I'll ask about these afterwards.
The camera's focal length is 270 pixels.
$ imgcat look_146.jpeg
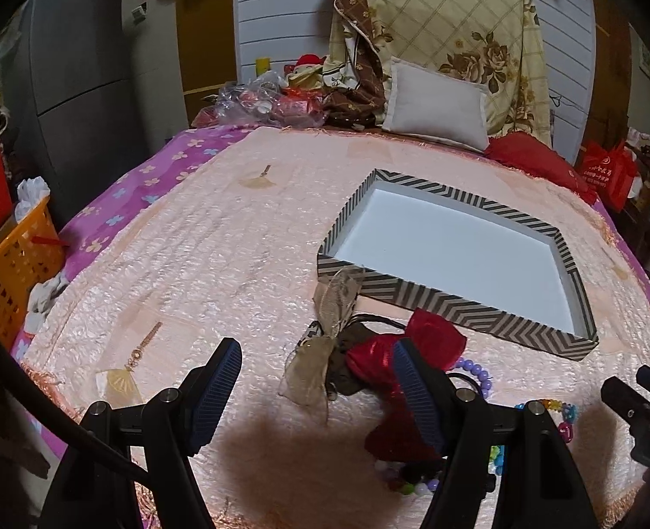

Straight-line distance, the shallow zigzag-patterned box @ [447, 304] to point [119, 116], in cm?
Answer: About 146.2 centimeters.
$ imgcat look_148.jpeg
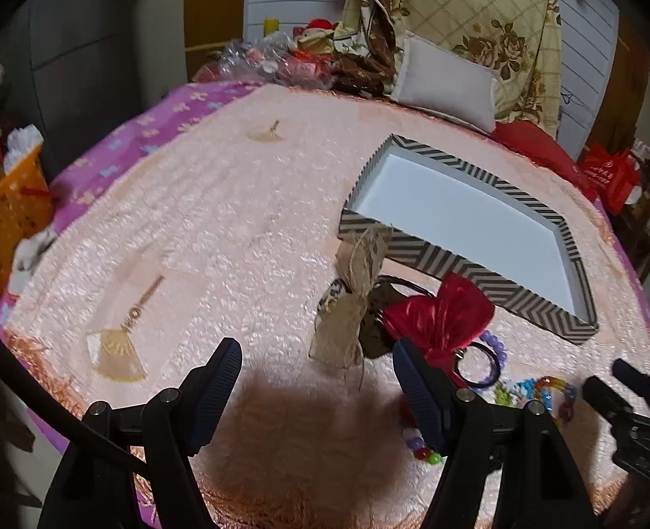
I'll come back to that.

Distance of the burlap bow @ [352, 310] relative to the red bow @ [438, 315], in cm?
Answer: About 5.7 centimeters.
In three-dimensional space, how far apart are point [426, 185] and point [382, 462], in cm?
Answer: About 32.8 centimeters.
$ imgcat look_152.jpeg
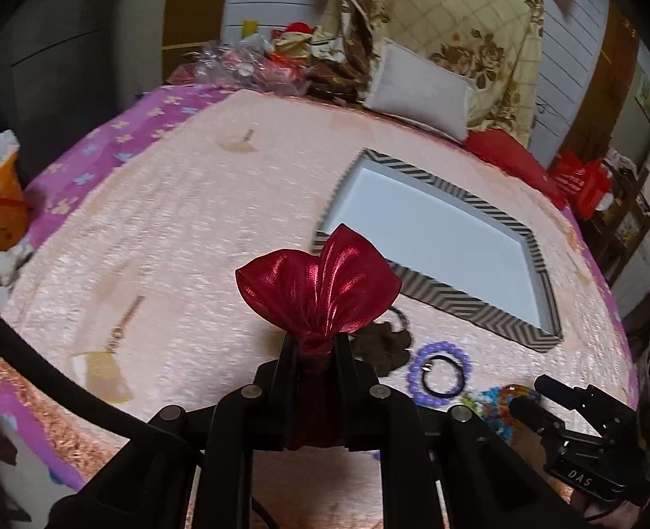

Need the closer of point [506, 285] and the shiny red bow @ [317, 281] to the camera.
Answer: The shiny red bow @ [317, 281].
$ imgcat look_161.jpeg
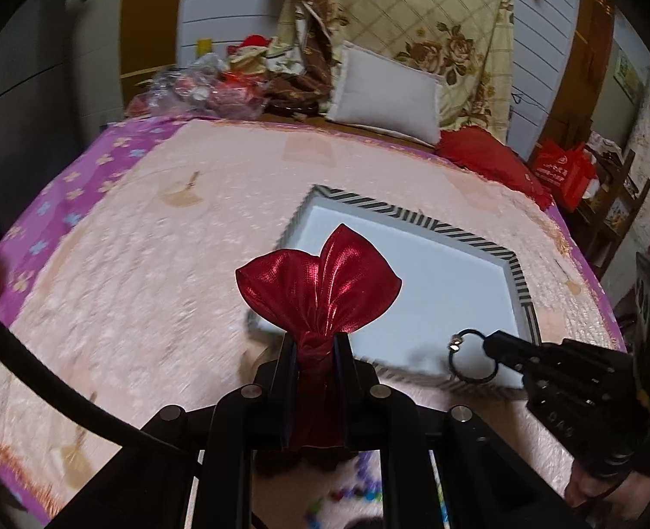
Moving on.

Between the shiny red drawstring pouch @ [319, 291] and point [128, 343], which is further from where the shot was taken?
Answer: Point [128, 343].
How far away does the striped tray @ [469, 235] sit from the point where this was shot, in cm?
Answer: About 34.6 centimeters.
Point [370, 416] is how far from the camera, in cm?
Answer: About 7.1 centimeters.
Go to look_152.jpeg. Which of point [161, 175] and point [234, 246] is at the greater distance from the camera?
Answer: Point [161, 175].
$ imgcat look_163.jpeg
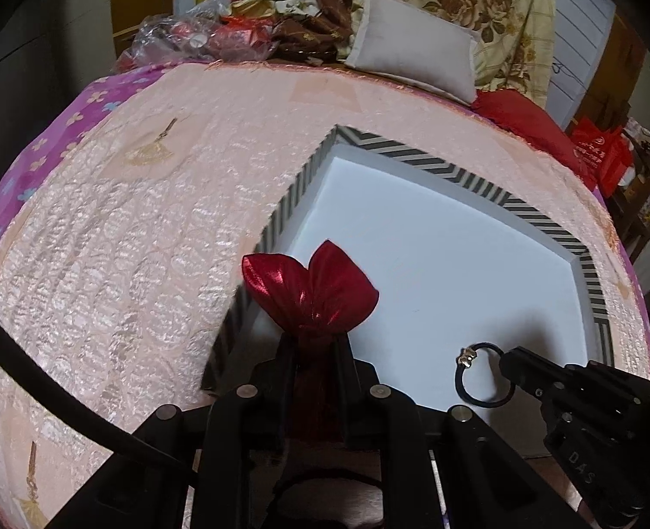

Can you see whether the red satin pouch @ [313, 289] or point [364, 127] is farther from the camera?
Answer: Point [364, 127].
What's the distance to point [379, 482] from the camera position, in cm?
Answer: About 10.5 centimeters.
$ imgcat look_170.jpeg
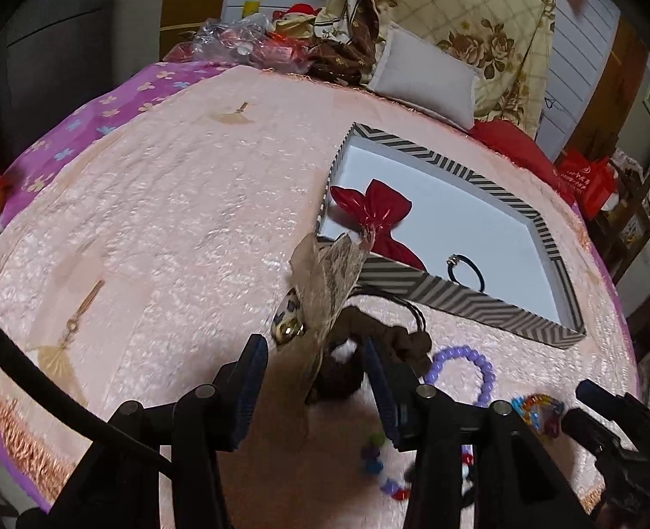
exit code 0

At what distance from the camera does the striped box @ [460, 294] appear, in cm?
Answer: About 17.8 centimeters.
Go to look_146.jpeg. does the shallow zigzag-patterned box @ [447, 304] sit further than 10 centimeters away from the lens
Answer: Yes.
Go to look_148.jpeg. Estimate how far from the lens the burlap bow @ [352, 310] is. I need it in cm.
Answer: About 16.5 centimeters.
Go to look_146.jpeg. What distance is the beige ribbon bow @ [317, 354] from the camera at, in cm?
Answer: About 17.1 centimeters.
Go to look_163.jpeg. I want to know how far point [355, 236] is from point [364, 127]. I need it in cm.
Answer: About 18.9 centimeters.
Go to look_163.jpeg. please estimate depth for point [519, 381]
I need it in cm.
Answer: About 11.9 centimeters.
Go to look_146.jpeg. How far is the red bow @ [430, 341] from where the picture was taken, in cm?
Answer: About 16.6 centimeters.
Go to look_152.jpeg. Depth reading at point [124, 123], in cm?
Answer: About 40.6 centimeters.
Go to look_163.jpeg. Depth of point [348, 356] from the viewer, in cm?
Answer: About 9.7 centimeters.
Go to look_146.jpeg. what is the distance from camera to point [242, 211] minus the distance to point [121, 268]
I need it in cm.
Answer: About 9.6 centimeters.
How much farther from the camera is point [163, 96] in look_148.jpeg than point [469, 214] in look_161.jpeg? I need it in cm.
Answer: 65.0 centimeters.
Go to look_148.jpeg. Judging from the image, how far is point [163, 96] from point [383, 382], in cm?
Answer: About 172.7 centimeters.
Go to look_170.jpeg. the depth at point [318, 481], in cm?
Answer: About 11.1 centimeters.
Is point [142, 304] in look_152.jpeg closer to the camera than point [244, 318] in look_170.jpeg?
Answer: No.
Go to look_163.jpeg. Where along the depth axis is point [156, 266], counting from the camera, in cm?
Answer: About 15.6 centimeters.
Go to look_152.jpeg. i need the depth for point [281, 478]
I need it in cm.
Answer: About 13.5 centimeters.
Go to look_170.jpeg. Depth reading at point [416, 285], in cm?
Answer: About 18.3 centimeters.
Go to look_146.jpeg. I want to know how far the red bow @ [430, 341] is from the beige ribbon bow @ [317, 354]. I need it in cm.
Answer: About 7.7 centimeters.
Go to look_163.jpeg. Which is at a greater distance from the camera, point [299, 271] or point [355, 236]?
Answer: Point [355, 236].
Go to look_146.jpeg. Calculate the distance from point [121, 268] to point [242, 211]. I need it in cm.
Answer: About 19.3 centimeters.
